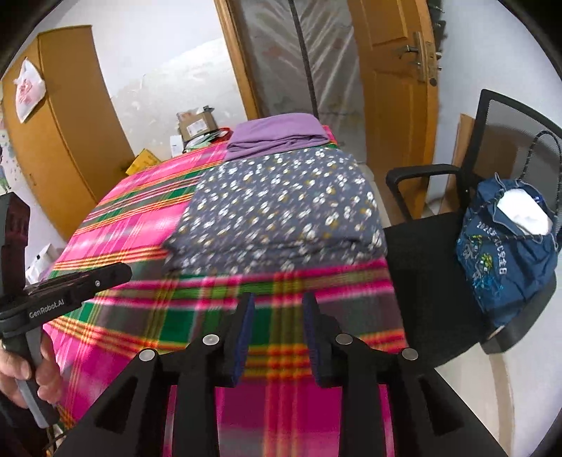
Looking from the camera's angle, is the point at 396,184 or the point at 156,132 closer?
the point at 396,184

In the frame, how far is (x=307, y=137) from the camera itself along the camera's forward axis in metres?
0.42

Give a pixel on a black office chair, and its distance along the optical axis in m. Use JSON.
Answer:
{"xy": [439, 246], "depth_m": 0.503}

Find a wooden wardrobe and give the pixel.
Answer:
[70, 123]

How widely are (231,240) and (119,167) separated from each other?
61.35 inches

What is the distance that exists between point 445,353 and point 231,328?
1.663 ft

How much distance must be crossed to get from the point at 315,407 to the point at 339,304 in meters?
0.09

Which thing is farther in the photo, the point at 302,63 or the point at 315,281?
the point at 302,63

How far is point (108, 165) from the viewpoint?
105.0 centimetres

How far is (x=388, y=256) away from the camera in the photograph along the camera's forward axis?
1.755 ft

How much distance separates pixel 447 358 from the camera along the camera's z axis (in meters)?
0.32

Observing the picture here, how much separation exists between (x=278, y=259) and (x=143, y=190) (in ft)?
1.56

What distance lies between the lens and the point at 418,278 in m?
0.46

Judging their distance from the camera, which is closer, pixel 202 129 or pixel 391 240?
pixel 391 240

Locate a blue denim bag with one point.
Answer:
(509, 253)

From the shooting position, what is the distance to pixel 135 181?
1.850 ft

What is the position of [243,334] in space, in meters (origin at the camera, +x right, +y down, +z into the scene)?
(-0.016, 0.040, 0.087)

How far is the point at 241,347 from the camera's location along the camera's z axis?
0.08 metres

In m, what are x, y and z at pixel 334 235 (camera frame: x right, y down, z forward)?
(0.045, -0.005, 0.175)

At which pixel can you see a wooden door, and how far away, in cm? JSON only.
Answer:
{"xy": [393, 71], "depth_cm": 62.0}

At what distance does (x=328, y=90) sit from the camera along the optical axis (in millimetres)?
1290
